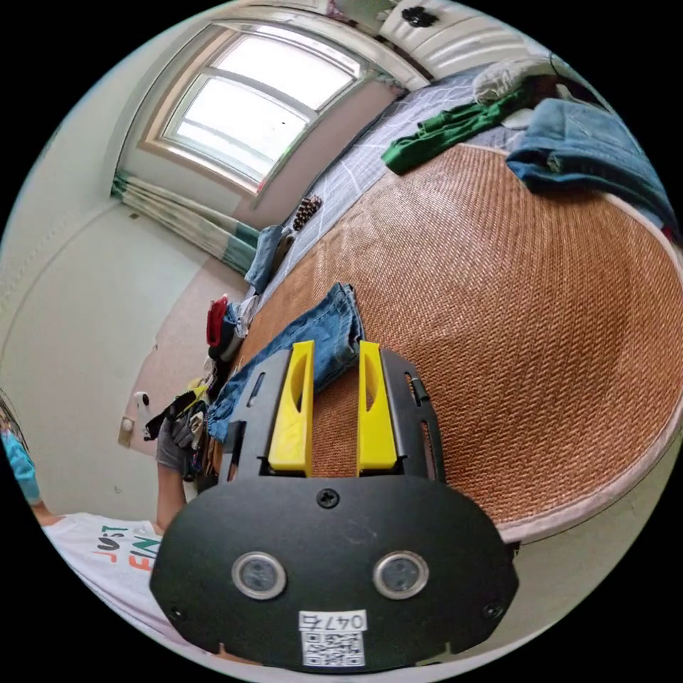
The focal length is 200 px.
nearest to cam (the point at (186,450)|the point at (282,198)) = point at (186,450)
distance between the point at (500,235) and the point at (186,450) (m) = 1.02
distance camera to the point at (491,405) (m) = 0.11
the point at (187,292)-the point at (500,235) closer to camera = point at (500,235)
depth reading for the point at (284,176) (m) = 1.36
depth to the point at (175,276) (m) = 1.34
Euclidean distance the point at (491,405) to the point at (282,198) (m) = 2.12
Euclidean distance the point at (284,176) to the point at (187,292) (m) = 1.34
